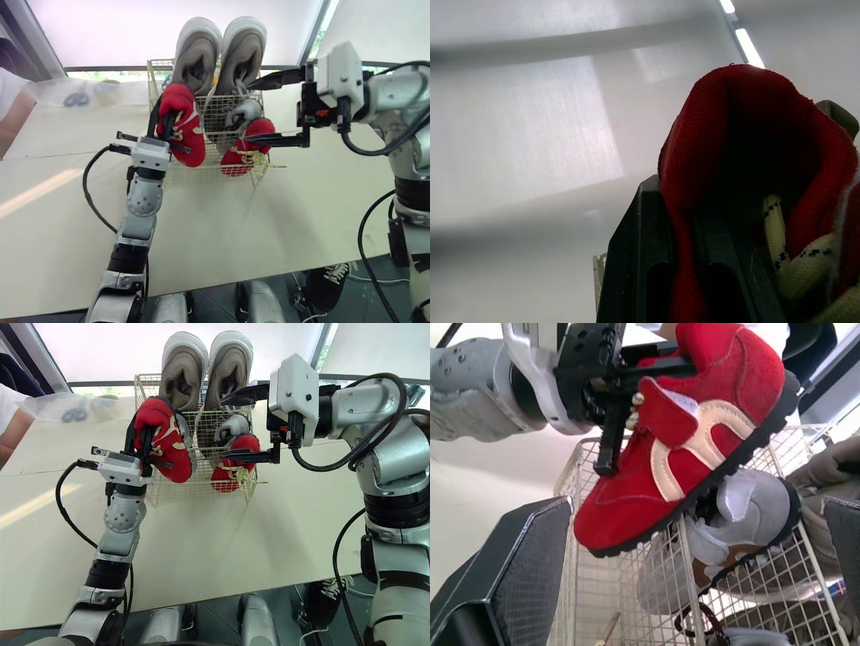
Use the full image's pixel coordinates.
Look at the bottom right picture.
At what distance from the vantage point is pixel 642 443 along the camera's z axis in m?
0.195

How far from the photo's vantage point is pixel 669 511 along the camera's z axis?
0.648 ft

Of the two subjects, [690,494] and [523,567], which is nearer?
[523,567]

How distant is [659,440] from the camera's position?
18.6 centimetres

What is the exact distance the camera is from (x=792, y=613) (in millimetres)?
255

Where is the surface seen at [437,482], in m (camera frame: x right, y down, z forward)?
(-0.183, -0.001, 0.340)

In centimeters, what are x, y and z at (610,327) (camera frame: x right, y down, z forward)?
(-1.9, -8.6, 20.9)

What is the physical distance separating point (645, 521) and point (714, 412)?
0.226 ft

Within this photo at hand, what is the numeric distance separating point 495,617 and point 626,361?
18.9cm

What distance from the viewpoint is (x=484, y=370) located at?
0.229m

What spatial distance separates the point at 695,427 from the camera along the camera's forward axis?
0.175 meters

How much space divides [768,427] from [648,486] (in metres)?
0.067

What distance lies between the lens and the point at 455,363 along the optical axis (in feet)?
0.791

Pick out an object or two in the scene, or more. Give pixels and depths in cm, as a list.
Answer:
- small grey shoe [743, 513]: 23.3 cm

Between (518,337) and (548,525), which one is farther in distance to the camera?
(518,337)

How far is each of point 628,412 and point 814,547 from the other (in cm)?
14.7

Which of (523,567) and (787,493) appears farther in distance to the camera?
(787,493)

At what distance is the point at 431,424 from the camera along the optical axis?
266 mm
